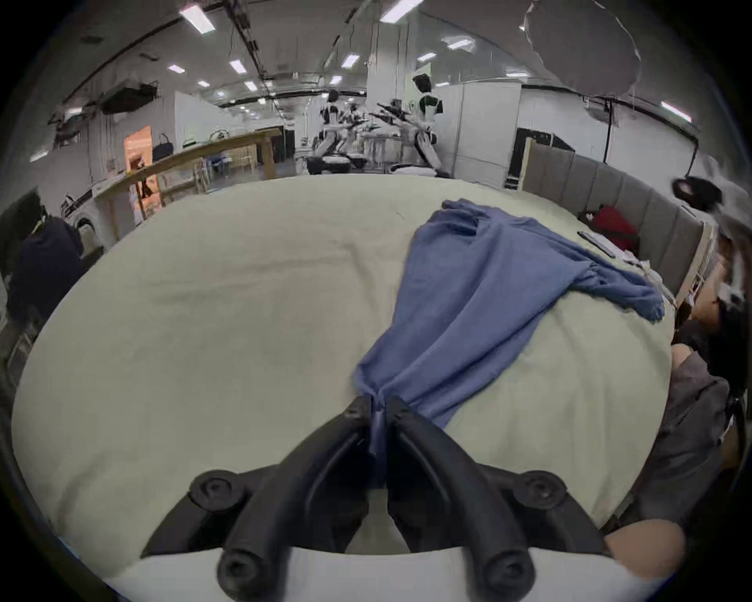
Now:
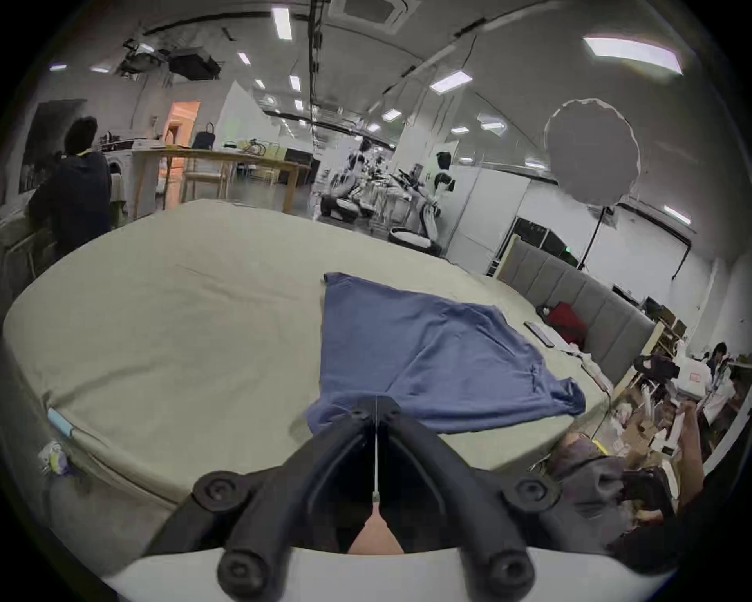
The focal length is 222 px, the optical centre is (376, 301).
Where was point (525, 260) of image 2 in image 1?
[550, 164]
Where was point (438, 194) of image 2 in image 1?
[428, 119]
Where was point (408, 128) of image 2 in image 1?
[372, 68]
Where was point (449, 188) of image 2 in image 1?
[438, 110]
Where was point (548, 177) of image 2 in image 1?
[536, 83]
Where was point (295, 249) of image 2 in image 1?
[282, 207]
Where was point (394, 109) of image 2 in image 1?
[351, 55]
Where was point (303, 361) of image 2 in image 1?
[323, 389]
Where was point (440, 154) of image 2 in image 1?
[416, 78]
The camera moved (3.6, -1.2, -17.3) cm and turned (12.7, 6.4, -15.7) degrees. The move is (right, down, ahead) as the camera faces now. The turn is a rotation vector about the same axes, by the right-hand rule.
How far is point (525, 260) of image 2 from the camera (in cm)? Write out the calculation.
Same point in image 1: (550, 164)
Lens distortion: too large to triangulate
Estimated depth ≈ 126.4 cm
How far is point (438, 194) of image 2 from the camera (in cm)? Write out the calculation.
Same point in image 1: (428, 119)
Lens distortion: too large to triangulate
Estimated depth ≈ 244.8 cm
